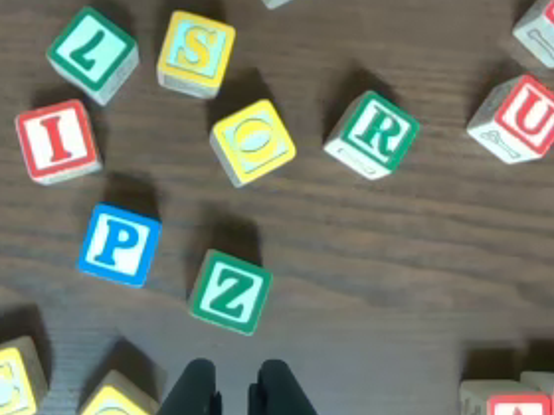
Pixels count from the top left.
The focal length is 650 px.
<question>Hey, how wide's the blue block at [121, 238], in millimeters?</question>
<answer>31 millimeters</answer>
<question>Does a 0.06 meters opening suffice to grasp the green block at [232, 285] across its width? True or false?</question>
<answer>true</answer>
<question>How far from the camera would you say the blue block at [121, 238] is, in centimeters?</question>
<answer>28.1 centimeters</answer>
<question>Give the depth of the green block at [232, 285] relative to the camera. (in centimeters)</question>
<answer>28.4 centimeters</answer>
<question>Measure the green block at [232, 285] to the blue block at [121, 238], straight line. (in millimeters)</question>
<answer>53 millimeters</answer>
